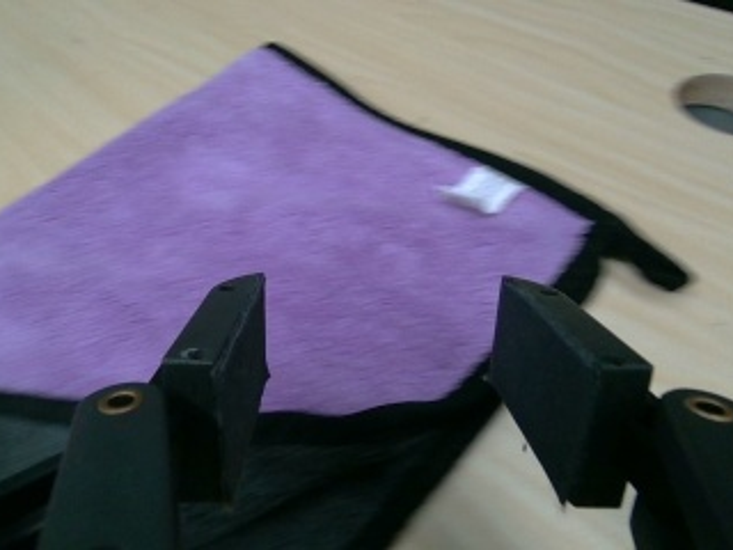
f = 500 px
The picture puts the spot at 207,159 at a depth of 21.7 cm.
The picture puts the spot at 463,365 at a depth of 16.4 cm.
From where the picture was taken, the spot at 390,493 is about 14.6 cm away.
